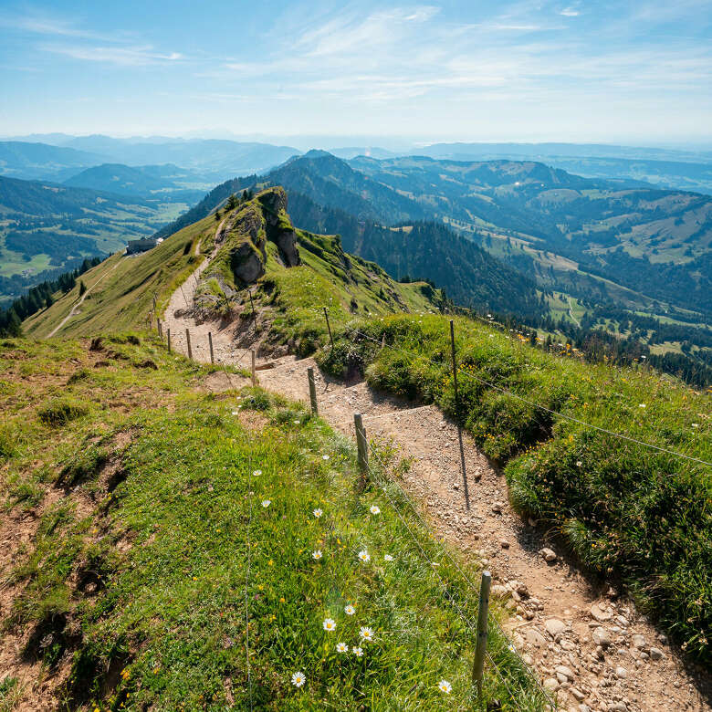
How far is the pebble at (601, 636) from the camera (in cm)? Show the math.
Edges: (602, 627), (602, 647)
Actual span ≈ 31.5 cm
Apparent span = 647 - 627 = 20 px
Focal length ≈ 380 px
Depth = focal length · actual span / apparent span = 380 · 31.5 / 20 = 598.5 cm
